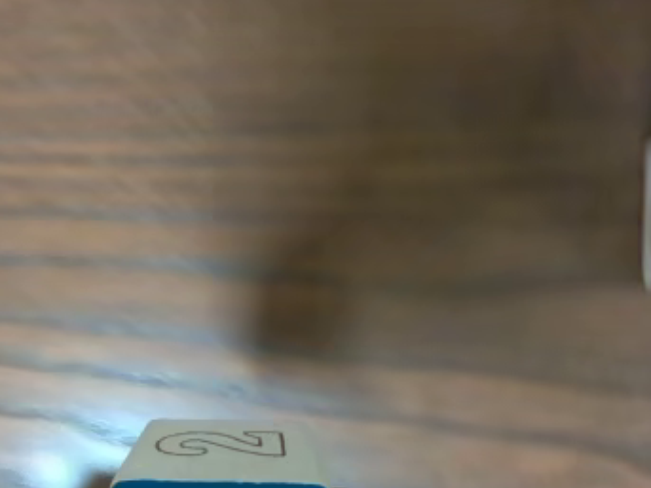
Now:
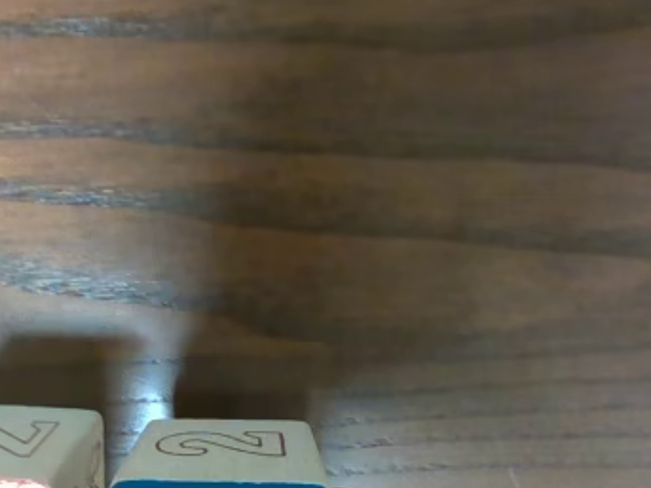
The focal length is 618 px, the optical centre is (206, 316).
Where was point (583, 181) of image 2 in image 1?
[522, 391]
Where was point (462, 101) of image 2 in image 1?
[432, 330]
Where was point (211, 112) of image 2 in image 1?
[251, 327]
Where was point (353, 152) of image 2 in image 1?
[353, 361]
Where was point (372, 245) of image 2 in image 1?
[366, 428]
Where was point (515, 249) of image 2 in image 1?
[472, 437]
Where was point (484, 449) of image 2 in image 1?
out of view
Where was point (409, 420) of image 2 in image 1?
out of view
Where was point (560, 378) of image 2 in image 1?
out of view
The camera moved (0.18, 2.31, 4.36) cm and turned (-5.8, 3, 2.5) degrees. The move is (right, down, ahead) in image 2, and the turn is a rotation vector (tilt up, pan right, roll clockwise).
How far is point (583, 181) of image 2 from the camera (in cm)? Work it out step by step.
Same point in image 1: (522, 391)
Lens distortion: small
Without the rotation = (522, 391) rotated by (5.8, -3, -2.5) degrees = (482, 314)
Shift in y = 314 - 181 = 133 px
Pixels from centre = 314 - 316 = -2 px
Depth = (focal length * move down - pixels from centre * move ahead) / shift = (618 * 2.31 - (-2) * 4.36) / 133 = (1427.58 - (-8.72)) / 133 = 1436.3 / 133 = 10.8 cm
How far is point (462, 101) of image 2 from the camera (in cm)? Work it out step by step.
Same point in image 1: (432, 330)
Lens distortion: small
Without the rotation = (432, 330) rotated by (5.8, -3, -2.5) degrees = (396, 259)
Shift in y = 259 - 101 = 158 px
Pixels from centre = 259 - 316 = -57 px
Depth = (focal length * move down - pixels from centre * move ahead) / shift = (618 * 2.31 - (-57) * 4.36) / 158 = (1427.58 - (-248.52)) / 158 = 1676.1 / 158 = 10.6 cm
